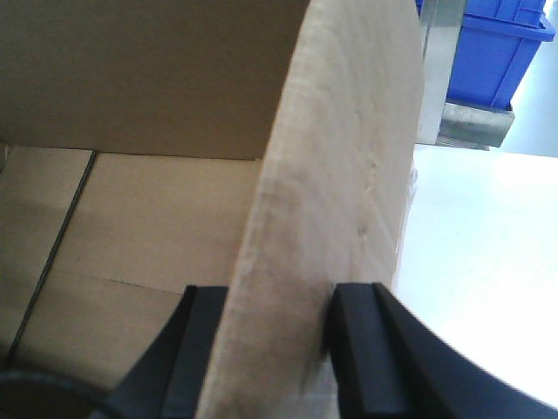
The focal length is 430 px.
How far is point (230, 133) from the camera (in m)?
0.32
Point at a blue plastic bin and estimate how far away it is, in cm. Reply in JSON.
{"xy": [494, 52], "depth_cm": 76.1}
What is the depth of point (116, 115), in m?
0.34
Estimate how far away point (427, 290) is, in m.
0.55
